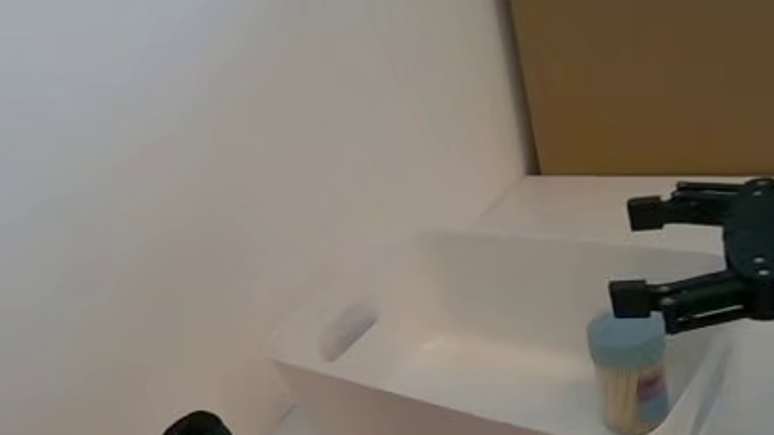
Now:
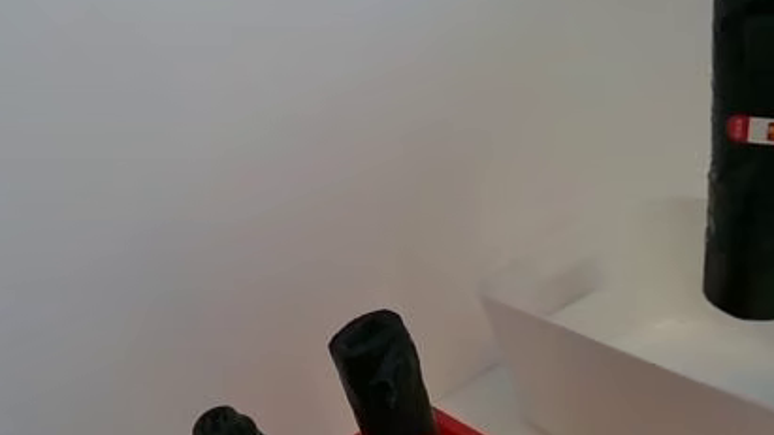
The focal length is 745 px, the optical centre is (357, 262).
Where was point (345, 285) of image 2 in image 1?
[131, 373]
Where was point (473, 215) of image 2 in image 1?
[246, 273]
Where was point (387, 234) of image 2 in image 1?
[165, 311]
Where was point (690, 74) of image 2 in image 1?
[412, 106]
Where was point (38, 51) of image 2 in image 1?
out of view
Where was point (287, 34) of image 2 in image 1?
[28, 123]
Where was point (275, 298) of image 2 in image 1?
[60, 406]
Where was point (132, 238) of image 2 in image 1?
out of view
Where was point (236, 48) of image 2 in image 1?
out of view
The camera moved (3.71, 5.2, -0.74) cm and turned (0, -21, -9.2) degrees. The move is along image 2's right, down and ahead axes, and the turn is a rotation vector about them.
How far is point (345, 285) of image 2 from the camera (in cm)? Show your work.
Match in image 1: (131, 373)
Lens distortion: small
With the camera's turn undone = (131, 373) rotated by (0, 21, 9.2) degrees = (396, 354)
Shift in y = 354 - 285 = 69 px
Pixels from centre = 354 - 262 = 92 px
Depth = (focal length * move down - pixels from centre * move ahead) / shift = (745 * 5.2 - 92 * (-0.74)) / 69 = (3874 - (-68.08)) / 69 = 3942.08 / 69 = 57.1 cm
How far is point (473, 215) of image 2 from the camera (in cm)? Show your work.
Match in image 1: (246, 273)
Lens distortion: small
With the camera's turn undone = (246, 273) rotated by (0, 21, 9.2) degrees = (521, 277)
Shift in y = 277 - 215 = 62 px
Pixels from centre = 277 - 262 = 15 px
Depth = (focal length * move down - pixels from centre * move ahead) / shift = (745 * 5.2 - 15 * (-0.74)) / 62 = (3874 - (-11.1)) / 62 = 3885.1 / 62 = 62.7 cm
